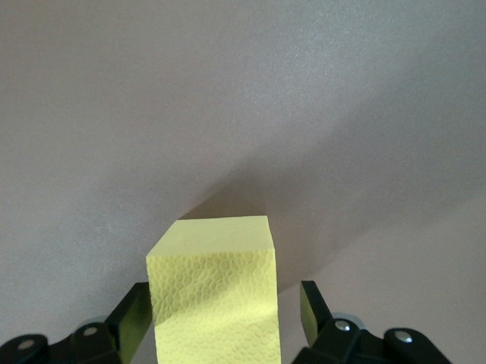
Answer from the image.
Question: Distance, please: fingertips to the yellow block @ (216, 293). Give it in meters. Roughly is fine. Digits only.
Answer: 0.03

